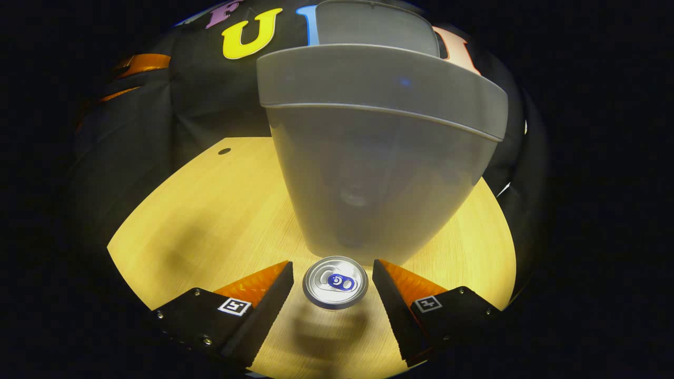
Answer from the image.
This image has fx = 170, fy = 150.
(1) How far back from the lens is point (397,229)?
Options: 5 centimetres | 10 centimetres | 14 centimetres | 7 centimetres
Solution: 14 centimetres
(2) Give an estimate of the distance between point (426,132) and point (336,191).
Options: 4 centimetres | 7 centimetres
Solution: 7 centimetres
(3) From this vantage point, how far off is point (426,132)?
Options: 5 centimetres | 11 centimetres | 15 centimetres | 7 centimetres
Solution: 7 centimetres
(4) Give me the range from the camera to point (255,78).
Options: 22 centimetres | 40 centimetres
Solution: 40 centimetres
